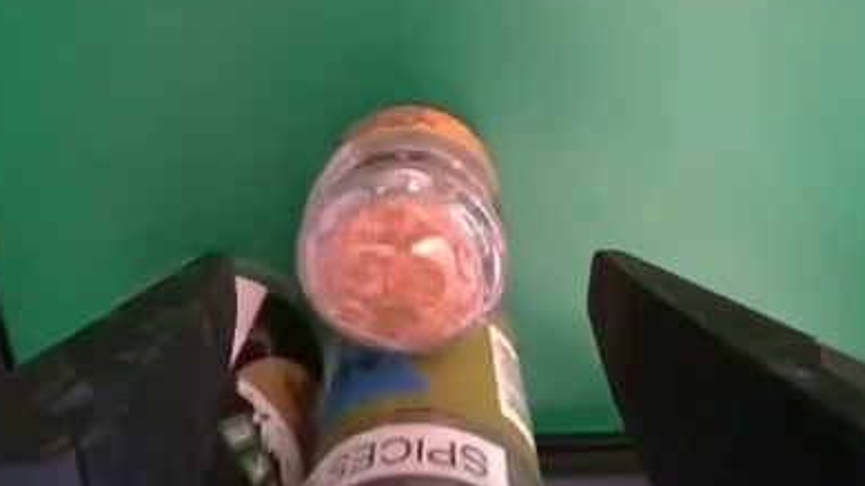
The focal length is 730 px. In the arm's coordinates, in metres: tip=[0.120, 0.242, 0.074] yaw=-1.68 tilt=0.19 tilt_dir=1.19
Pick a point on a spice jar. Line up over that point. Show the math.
Spice jar: pixel (400, 229)
Where the gripper would land: (434, 242)
Error right in the image ~ -0.006 m
Error up in the image ~ 0.002 m
Image right, in the arm's axes = (cos(yaw), sin(yaw)) = (cos(-1.68), sin(-1.68)) = (-0.109, -0.994)
Image up, in the arm's axes = (-sin(yaw), cos(yaw)) = (0.994, -0.109)
Move = error right * image right + error up * image up = -0.006 * (-0.109, -0.994) + 0.002 * (0.994, -0.109) = (0.003, 0.006) m
Goal = tip + move = (0.120, 0.242) + (0.003, 0.006) = (0.123, 0.248) m
Distance to move = sqrt(0.003**2 + 0.006**2) = 0.007 m
Lined up before the move (within 0.02 m)? 0.007 < 0.02, so yes
